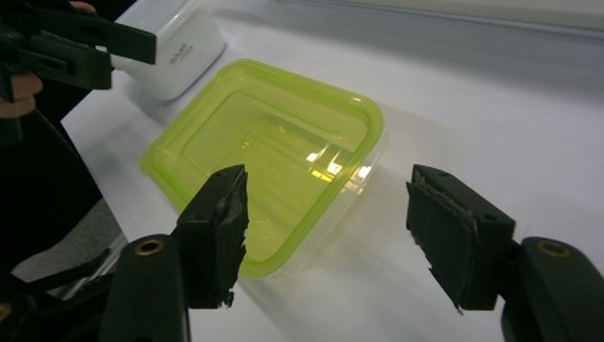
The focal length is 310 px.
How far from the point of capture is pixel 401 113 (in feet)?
0.701

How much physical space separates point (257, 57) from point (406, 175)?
8.16 inches

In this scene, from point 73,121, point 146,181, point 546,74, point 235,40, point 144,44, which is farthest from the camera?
point 73,121

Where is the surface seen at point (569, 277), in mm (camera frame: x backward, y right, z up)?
(-57, 50, -20)

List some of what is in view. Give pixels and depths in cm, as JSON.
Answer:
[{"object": "white box", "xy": [174, 50], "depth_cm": 31.2}, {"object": "yellow-green lidded container", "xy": [267, 153], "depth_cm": 24.4}]

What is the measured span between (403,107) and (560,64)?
0.091 meters

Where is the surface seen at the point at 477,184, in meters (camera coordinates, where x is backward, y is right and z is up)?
(-0.170, 0.097, -0.008)

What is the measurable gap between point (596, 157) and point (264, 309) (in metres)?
0.194

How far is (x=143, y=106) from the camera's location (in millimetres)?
366

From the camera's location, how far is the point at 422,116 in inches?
8.10

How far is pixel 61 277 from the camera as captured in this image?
1.207 m

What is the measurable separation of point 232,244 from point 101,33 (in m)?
0.238

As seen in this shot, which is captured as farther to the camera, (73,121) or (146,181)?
(73,121)

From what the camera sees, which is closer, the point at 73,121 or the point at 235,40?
the point at 235,40

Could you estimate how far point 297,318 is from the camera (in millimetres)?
175

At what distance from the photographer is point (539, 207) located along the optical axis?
6.02 inches

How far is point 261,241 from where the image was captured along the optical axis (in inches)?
8.15

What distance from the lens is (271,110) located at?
0.263 metres
